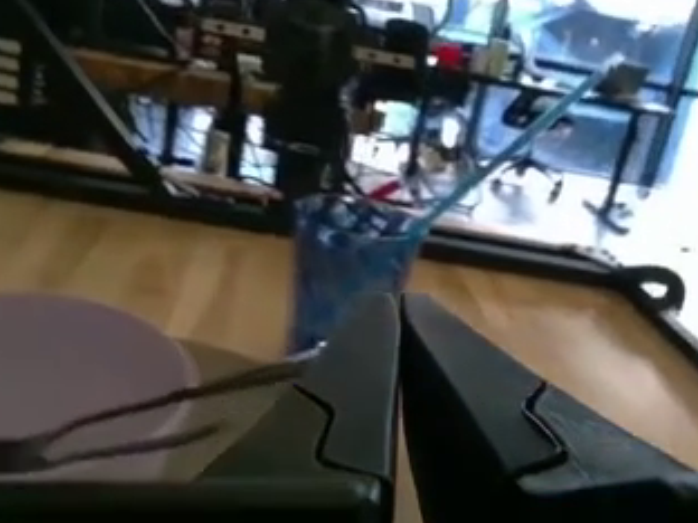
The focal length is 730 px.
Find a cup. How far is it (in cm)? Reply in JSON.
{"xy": [354, 242], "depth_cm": 45.0}
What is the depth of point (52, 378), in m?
0.36
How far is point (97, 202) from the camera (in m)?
0.74
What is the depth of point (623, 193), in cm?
466.2
